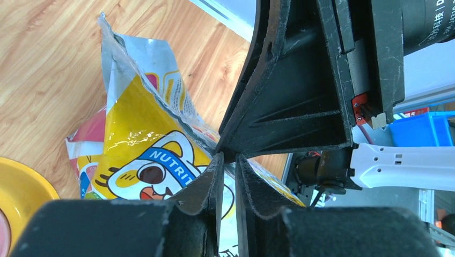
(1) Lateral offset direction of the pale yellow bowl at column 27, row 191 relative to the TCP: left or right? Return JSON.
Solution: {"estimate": "left"}
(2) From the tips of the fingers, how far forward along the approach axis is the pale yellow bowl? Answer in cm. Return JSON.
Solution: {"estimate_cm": 4.2}
